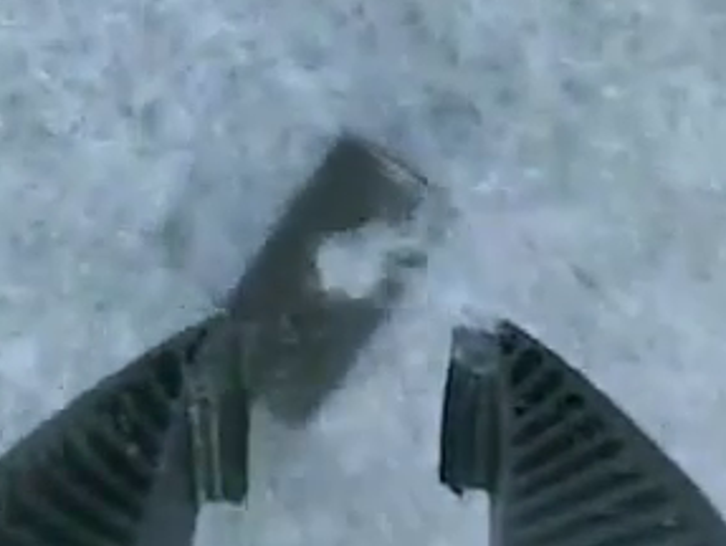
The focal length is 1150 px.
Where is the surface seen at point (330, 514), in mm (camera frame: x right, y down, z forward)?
(-5, 34, 167)

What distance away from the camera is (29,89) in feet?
0.531

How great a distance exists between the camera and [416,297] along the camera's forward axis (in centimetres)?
16.0

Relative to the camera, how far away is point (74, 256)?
0.540 ft

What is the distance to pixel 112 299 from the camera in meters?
0.165

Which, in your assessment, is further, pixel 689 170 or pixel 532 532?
pixel 689 170

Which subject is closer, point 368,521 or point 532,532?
point 532,532

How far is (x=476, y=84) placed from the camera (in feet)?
0.507

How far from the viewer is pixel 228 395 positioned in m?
0.118

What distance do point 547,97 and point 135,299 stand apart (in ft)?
0.211

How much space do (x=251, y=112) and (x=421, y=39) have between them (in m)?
0.026

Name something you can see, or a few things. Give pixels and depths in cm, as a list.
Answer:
- black sleeve [325, 269]: 16.1 cm

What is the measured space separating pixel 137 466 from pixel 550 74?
0.079m

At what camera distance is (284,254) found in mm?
161

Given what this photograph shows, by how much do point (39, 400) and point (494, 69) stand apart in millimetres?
80

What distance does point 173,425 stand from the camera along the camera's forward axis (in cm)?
11.2

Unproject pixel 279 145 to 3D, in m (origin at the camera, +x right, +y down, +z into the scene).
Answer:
(-0.012, -0.018, 0.159)
